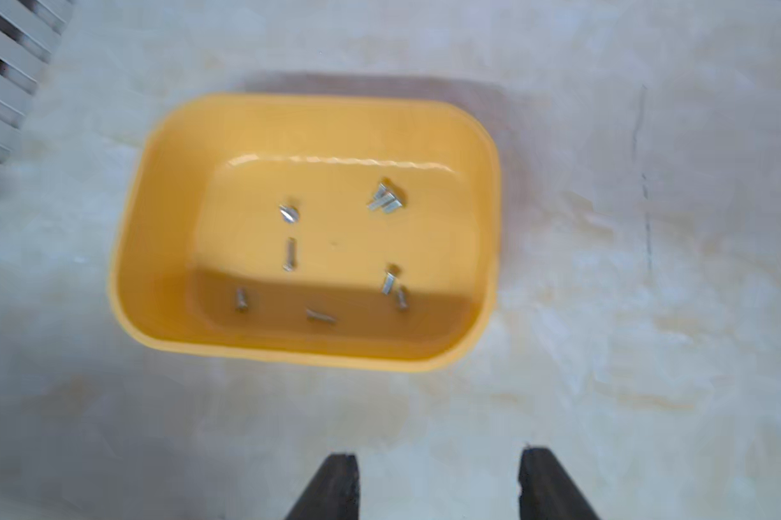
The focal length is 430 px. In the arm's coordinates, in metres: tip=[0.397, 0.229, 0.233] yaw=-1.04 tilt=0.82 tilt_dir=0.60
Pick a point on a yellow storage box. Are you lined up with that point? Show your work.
Yellow storage box: pixel (161, 208)
Going straight down, the gripper lands at: (456, 436)
Gap right in the picture ≈ -0.209 m
Gap up in the picture ≈ 0.140 m
Picture right, in the arm's axes = (cos(yaw), sin(yaw)) = (cos(-1.04), sin(-1.04)) = (0.506, -0.862)
Picture up, in the arm's axes = (-sin(yaw), cos(yaw)) = (0.862, 0.506)
Move = gap right · picture right + gap up · picture up = -0.209 · (0.506, -0.862) + 0.140 · (0.862, 0.506) = (0.015, 0.251) m
Target = tip + move = (0.397, 0.229) + (0.015, 0.251) = (0.412, 0.480) m
Distance to move = √(0.015² + 0.251²) = 0.251 m
Lined up (within 0.02 m)? 0.251 ≥ 0.02, so no
